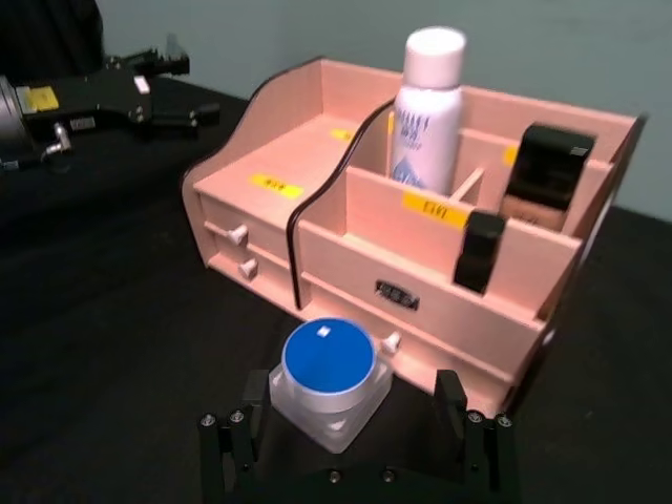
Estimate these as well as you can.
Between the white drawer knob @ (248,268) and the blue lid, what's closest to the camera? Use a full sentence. Between the white drawer knob @ (248,268) and the blue lid, the one closer to the camera is the blue lid.
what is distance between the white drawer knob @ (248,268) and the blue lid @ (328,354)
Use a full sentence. The distance of the white drawer knob @ (248,268) from the blue lid @ (328,354) is about 13.2 centimetres.
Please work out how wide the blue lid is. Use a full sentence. The real-world width of the blue lid is close to 5.2 centimetres.
